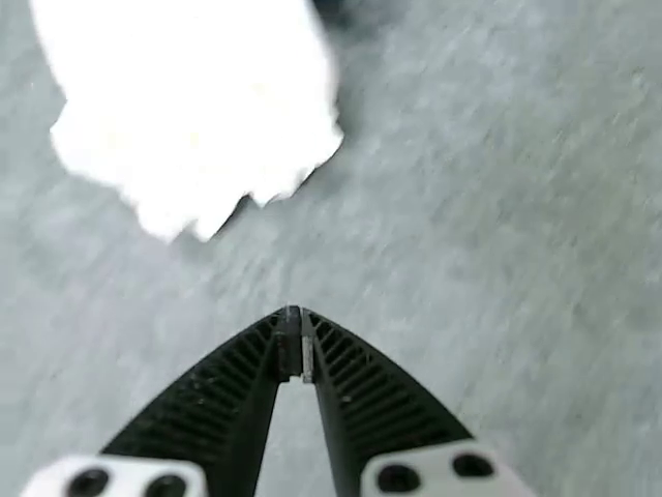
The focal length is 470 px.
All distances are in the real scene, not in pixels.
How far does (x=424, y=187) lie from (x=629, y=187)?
103 mm

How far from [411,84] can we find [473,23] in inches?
1.61

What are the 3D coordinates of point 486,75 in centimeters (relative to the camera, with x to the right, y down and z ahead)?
(8.3, -8.3, 23.4)

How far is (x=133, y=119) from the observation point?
0.782 ft

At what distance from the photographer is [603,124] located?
0.774 ft

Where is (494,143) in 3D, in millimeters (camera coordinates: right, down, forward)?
(88, -50, 238)

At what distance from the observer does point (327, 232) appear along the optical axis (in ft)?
0.808

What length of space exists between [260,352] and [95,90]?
0.190 meters

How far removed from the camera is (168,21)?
229 mm

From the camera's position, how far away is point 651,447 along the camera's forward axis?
0.257m

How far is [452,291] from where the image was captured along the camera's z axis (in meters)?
0.247

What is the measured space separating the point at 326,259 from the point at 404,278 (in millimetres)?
42

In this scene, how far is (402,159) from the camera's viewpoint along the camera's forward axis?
0.240 meters

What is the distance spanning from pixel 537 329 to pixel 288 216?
144mm

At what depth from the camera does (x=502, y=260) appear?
0.245m

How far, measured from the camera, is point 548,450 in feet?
0.847

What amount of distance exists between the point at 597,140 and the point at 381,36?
12.0cm

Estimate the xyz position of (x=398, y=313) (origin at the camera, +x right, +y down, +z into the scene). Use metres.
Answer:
(0.042, 0.037, 0.250)
